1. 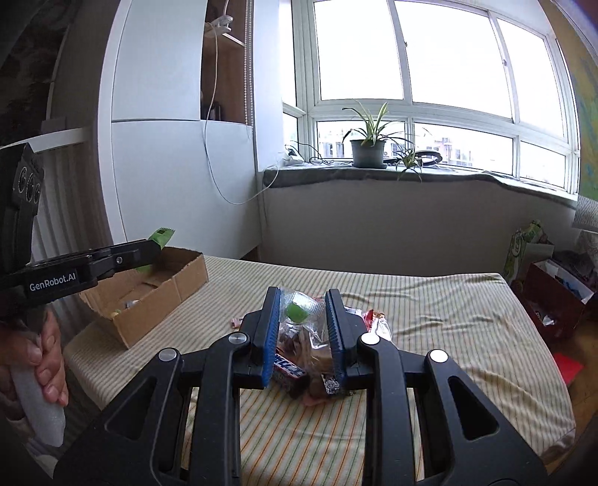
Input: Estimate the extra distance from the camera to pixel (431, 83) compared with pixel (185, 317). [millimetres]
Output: 797 millimetres
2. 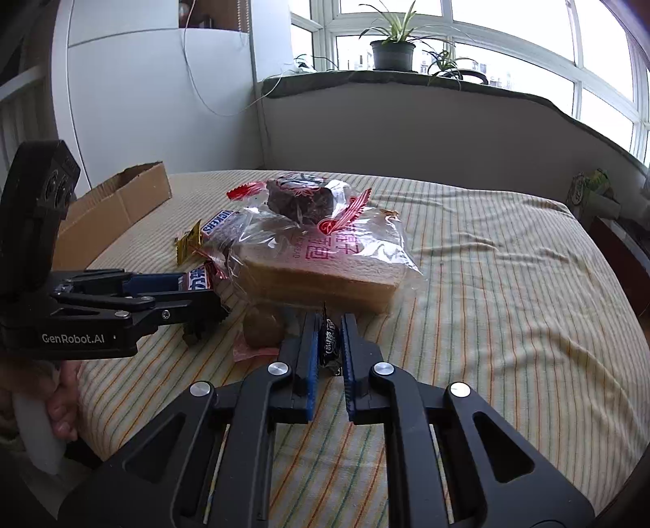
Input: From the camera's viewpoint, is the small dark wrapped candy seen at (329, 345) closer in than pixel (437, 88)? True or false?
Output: true
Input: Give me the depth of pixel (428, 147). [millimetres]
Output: 637 millimetres
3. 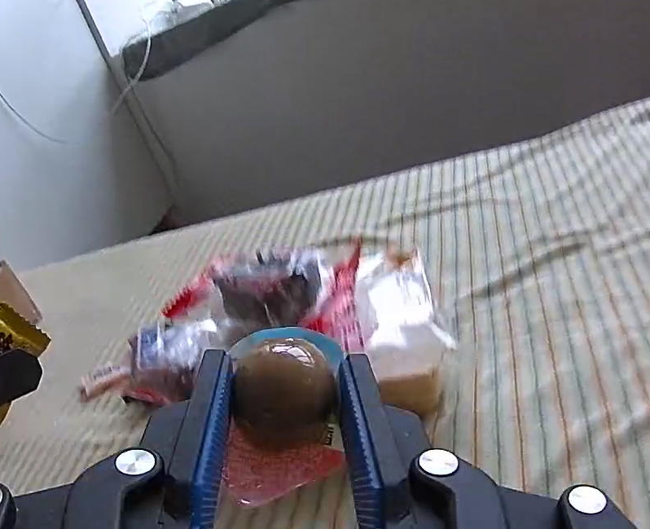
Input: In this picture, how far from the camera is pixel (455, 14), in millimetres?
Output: 677 millimetres
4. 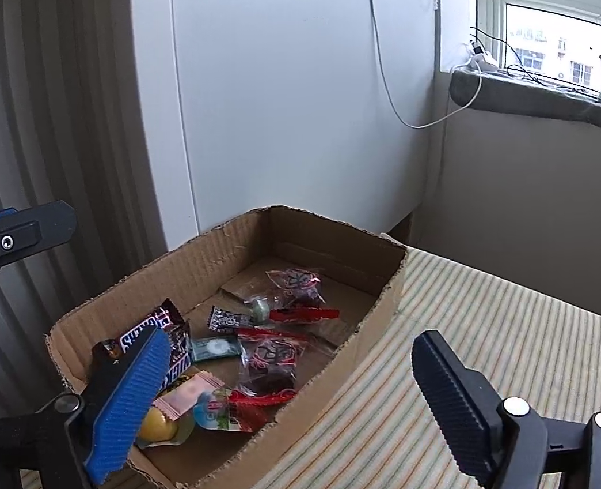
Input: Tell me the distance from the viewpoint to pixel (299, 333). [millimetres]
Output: 288 millimetres
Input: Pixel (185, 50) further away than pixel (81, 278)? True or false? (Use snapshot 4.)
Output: false
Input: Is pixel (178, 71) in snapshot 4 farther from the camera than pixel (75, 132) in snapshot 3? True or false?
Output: false
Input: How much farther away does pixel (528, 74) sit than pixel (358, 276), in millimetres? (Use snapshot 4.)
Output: 753 millimetres
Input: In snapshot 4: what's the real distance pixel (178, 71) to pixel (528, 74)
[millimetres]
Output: 1424 millimetres
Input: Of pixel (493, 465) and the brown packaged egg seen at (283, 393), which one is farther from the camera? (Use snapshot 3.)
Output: pixel (493, 465)
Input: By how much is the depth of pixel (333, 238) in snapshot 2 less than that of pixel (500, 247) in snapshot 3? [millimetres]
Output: 150 millimetres
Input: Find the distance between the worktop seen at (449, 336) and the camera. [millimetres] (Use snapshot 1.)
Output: 268 millimetres
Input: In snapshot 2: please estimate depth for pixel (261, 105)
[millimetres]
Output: 730 millimetres
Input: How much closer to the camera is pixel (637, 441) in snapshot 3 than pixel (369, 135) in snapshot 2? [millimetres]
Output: 527 millimetres
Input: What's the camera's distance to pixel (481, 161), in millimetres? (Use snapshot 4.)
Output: 684 millimetres
